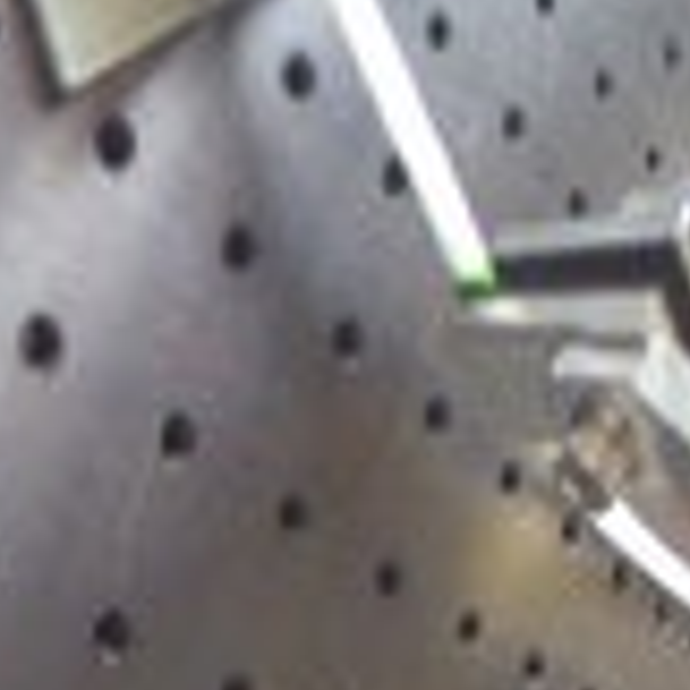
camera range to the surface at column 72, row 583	124 mm.
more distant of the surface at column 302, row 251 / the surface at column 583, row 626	The surface at column 583, row 626.
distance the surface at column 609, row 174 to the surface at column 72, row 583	140 mm.
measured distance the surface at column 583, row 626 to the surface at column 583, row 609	3 mm.
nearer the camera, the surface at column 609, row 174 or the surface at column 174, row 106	The surface at column 174, row 106.
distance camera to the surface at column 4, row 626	118 mm.
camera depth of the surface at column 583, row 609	203 mm.
